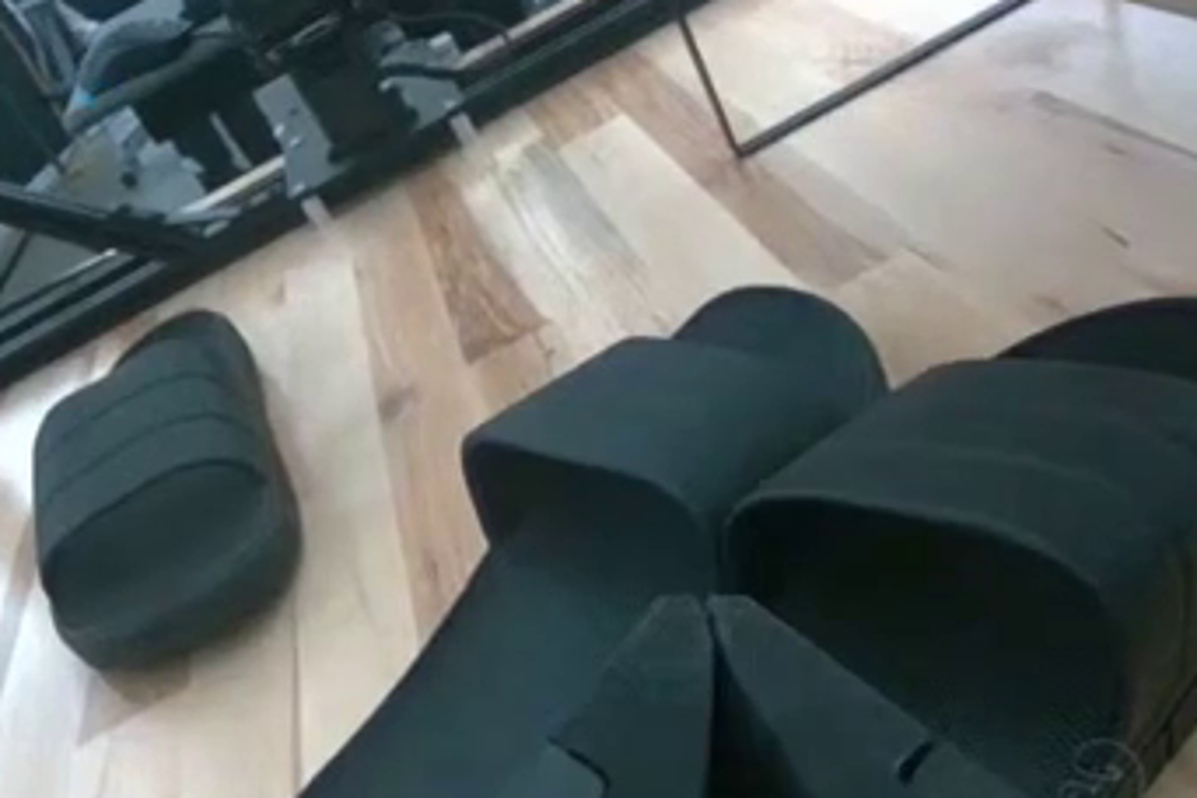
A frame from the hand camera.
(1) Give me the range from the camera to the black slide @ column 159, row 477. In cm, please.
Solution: 42.5 centimeters, roughly.
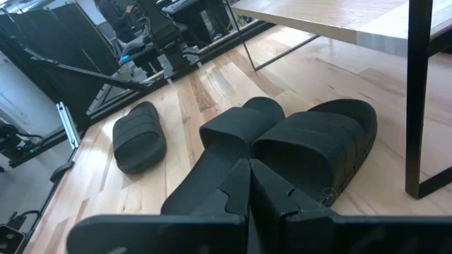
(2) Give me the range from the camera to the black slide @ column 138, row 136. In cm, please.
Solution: 42.3 centimeters, roughly.
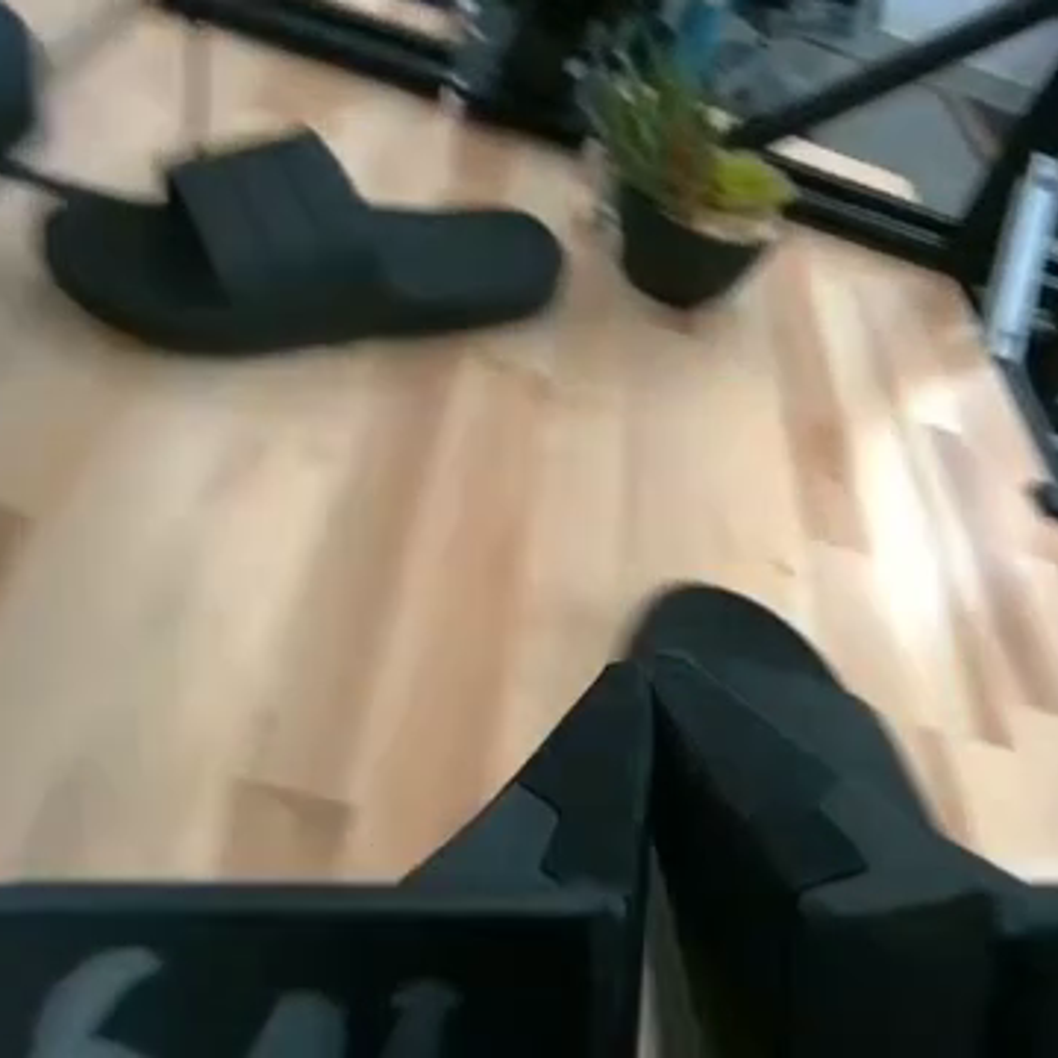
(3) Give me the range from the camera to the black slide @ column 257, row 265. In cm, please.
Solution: 41.9 centimeters, roughly.
